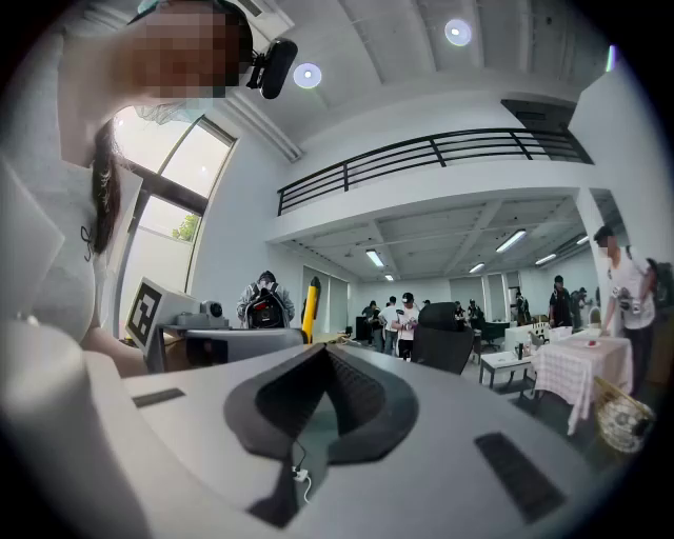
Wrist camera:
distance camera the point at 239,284 It's about 2.37 metres away.
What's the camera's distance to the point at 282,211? Roughly 3.13 metres from the viewpoint.
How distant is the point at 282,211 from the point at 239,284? Around 1.71 metres.
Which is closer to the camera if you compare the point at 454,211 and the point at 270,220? Looks like the point at 454,211.
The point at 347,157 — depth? Its depth is about 2.62 metres.
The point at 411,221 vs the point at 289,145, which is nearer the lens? Closer: the point at 411,221
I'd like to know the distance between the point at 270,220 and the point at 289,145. Roughly 1.92 metres in a straight line.
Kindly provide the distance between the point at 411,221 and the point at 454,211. About 0.75 metres, straight-line.
